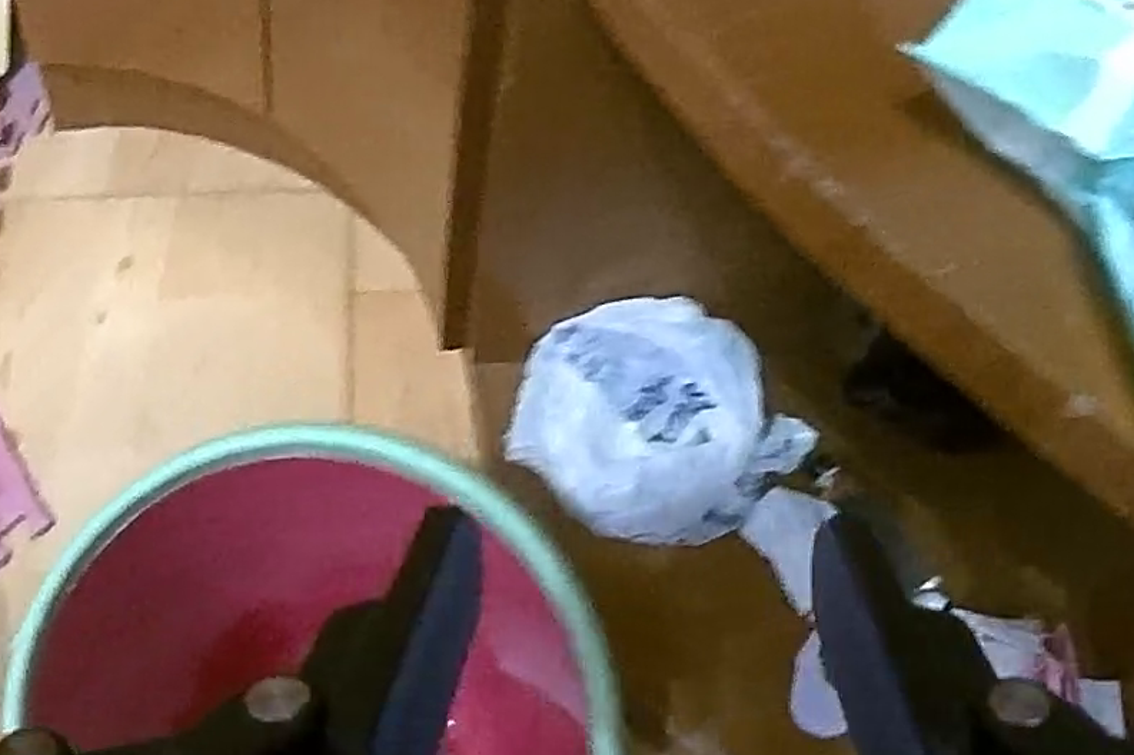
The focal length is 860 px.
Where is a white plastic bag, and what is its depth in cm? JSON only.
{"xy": [641, 403], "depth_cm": 49.8}
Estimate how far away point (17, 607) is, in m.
0.45
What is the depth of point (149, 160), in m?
0.73
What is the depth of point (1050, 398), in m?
0.17
